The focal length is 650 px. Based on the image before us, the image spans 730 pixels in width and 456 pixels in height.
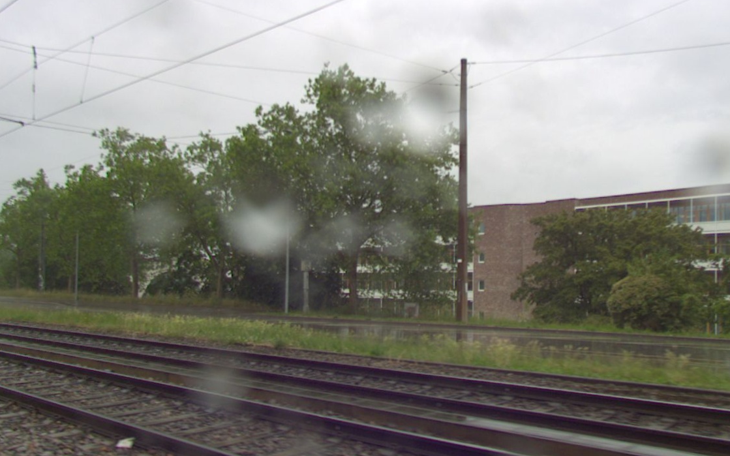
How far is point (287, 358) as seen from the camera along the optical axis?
1136cm

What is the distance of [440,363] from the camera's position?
10702 mm

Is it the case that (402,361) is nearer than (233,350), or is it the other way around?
(402,361)

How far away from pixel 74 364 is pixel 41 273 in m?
73.4

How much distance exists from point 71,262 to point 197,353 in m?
54.2

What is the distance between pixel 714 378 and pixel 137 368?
27.3ft

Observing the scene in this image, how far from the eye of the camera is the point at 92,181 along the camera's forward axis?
61283mm

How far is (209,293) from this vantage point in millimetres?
52061

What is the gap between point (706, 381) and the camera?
27.2 feet

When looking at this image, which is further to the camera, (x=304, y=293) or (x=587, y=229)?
(x=304, y=293)

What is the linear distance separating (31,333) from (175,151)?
28.5 meters

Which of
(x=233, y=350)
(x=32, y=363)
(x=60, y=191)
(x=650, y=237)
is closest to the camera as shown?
(x=32, y=363)

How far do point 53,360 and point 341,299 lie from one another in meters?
32.7

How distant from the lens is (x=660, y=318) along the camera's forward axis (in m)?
24.3

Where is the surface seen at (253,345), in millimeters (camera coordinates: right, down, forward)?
(-2446, 2511, 14188)

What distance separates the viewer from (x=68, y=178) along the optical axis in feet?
177

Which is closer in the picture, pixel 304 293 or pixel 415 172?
pixel 415 172

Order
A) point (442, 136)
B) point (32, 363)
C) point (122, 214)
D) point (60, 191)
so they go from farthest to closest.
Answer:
1. point (60, 191)
2. point (122, 214)
3. point (442, 136)
4. point (32, 363)

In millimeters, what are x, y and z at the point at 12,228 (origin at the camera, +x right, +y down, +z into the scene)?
(-33512, 38, 62492)

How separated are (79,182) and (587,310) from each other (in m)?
47.9

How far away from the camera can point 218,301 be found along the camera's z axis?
151 feet

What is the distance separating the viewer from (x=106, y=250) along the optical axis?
5467 cm

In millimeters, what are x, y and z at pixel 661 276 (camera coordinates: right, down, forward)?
(11519, 1837, 25001)
